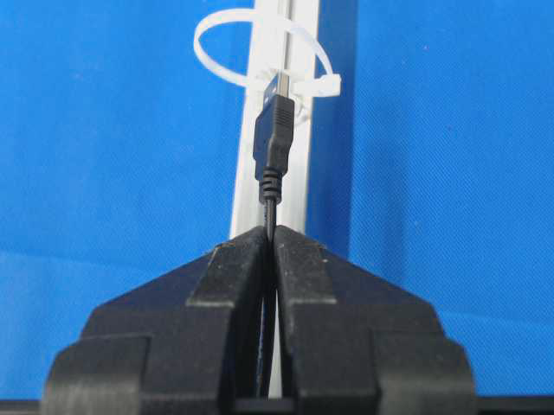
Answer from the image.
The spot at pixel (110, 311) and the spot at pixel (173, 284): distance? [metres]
That's roughly 0.016 m.
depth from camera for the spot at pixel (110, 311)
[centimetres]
Somewhere near 9.4 cm.
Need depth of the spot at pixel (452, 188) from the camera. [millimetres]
Looks like 262 mm.
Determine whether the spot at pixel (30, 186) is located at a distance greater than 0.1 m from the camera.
Yes
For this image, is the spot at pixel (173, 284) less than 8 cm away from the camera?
No
